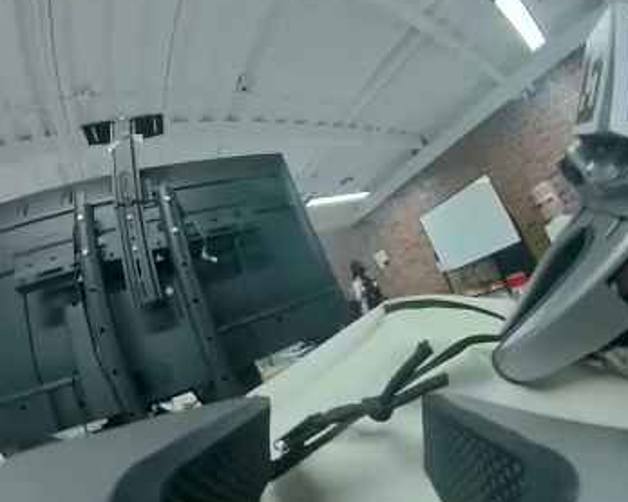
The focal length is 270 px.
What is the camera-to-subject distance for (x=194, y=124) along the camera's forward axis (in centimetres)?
229.3

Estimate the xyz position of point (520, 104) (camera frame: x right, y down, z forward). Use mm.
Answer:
(2686, -2009, 2795)

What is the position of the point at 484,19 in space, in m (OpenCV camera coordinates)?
(1.644, -2.403, 1.973)

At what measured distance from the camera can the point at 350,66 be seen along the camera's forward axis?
229.5cm

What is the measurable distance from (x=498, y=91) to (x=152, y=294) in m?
4.416

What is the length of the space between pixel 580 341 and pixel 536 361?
0.97 inches

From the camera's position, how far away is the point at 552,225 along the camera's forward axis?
8.130 ft

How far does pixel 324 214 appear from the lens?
17.711 feet

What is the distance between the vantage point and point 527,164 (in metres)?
2.909

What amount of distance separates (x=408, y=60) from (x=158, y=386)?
3220 millimetres

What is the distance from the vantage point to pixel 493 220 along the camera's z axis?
2.906 meters

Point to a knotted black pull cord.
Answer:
(364,410)

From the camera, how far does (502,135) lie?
122.02 inches

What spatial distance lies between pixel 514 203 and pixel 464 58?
202.0 centimetres

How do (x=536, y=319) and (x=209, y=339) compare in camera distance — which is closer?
(x=536, y=319)

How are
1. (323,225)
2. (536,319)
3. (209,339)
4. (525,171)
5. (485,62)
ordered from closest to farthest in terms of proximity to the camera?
(536,319) < (209,339) < (485,62) < (525,171) < (323,225)

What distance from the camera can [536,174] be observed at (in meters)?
2.840

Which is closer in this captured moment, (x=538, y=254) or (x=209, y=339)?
(x=209, y=339)
